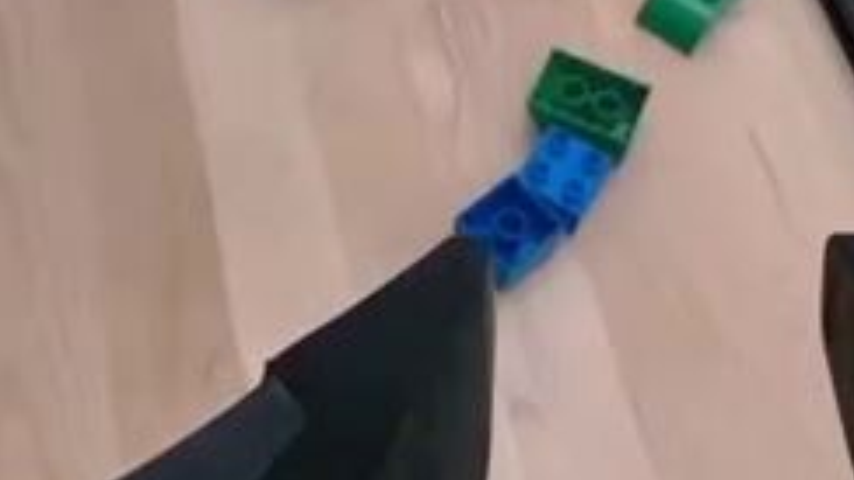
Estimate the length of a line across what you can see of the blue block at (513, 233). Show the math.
Actual size ≈ 3.5 cm
Edges: (483, 196), (538, 264)
Apparent size = √((538 − 483)² + (264 − 196)²) = 87 px
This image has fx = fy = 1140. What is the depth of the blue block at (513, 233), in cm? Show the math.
Depth = focal length × actual size ÷ apparent size = 1140 × 3.5 ÷ 87 = 45.9 cm
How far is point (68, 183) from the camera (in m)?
0.459
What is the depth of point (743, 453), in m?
0.444
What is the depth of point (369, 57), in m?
0.510
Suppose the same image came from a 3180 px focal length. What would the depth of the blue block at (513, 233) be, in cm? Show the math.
Depth = focal length × actual size ÷ apparent size = 3180 × 3.5 ÷ 87 = 127.9 cm
